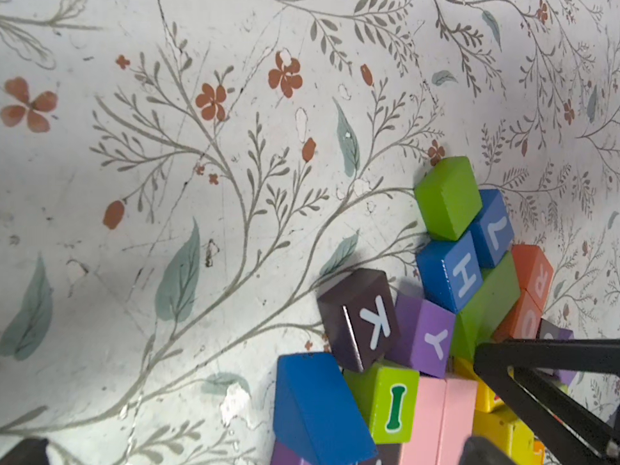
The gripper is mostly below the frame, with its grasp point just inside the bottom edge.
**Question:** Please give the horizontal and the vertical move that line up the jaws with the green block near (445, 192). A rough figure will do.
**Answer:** 0.09 m right, 0.00 m up

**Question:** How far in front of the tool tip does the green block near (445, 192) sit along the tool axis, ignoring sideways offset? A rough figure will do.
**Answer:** 0.14 m

